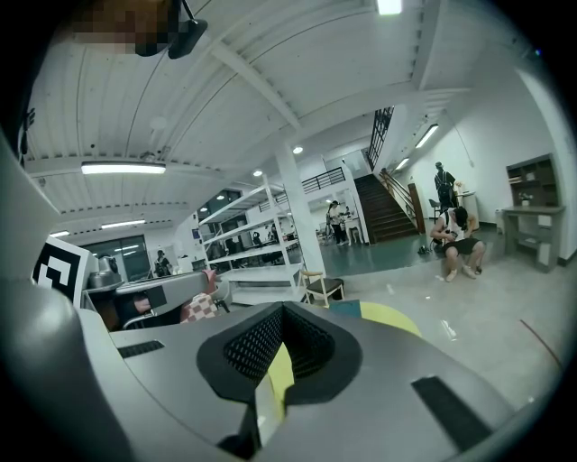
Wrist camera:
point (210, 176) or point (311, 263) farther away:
Point (210, 176).
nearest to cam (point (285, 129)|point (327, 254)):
Point (285, 129).
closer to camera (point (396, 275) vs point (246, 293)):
Point (396, 275).
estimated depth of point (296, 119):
1.61 metres.
